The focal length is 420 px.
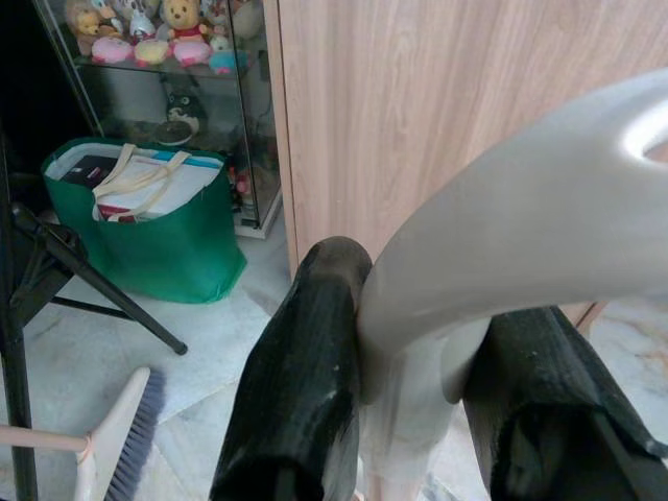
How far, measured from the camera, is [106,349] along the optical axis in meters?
0.889

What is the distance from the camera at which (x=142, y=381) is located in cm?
81.4

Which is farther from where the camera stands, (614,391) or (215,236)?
(215,236)

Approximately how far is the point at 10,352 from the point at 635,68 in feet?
2.495

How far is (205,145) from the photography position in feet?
3.379

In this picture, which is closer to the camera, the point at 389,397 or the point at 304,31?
the point at 389,397

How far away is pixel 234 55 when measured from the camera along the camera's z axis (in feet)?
2.535

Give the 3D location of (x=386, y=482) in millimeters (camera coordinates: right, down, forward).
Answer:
(13, 60, 108)

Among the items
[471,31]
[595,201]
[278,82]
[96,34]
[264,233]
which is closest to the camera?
[595,201]

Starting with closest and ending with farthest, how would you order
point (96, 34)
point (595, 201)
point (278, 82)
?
point (595, 201), point (278, 82), point (96, 34)

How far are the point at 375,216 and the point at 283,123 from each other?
8.14 inches

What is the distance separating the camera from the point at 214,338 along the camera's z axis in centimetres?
91.3

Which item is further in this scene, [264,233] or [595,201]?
[264,233]

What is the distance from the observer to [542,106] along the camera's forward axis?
1.670 ft

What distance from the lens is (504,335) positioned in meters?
0.064

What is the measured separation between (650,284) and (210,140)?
3.454 ft

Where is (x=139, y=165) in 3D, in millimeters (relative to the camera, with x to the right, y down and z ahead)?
(-441, -188, 934)

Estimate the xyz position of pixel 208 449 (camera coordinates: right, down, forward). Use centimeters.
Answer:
(-23.3, 36.3, 75.9)

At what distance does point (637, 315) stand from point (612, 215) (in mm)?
1151

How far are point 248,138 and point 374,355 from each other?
883mm

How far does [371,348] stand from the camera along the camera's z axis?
2.67 inches

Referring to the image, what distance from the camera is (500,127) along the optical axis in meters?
0.538

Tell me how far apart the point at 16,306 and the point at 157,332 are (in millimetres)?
313
